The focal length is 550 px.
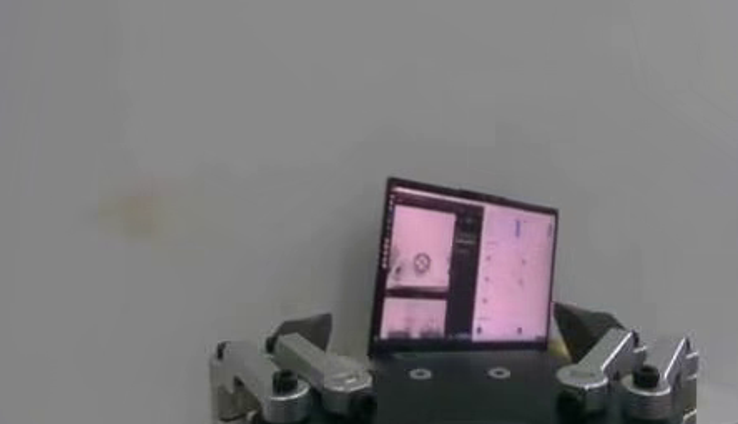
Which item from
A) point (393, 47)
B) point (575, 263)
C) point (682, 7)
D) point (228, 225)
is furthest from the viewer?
point (682, 7)

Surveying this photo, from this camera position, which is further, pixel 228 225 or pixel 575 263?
pixel 575 263

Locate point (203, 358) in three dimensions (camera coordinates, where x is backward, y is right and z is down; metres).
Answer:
(-0.758, -0.218, 0.194)

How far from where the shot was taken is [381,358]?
29.85 inches

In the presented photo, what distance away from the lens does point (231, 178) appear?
764 millimetres

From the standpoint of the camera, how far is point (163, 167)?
72.7 cm

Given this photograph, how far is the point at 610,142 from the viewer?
1.08 meters

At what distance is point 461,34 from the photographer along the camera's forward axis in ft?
3.01

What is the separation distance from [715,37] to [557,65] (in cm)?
53.2

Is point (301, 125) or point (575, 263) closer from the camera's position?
point (301, 125)

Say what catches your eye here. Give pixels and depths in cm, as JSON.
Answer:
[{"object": "laptop", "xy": [467, 266], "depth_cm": 84.9}]

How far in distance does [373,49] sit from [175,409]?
58.1 cm

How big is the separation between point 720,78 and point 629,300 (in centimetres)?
60.3

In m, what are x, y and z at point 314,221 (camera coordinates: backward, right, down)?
(-0.820, -0.077, 0.014)

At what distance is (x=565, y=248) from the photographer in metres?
1.04

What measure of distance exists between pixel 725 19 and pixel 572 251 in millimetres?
744

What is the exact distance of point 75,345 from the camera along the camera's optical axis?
69.4 centimetres

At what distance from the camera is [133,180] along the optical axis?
71.3cm
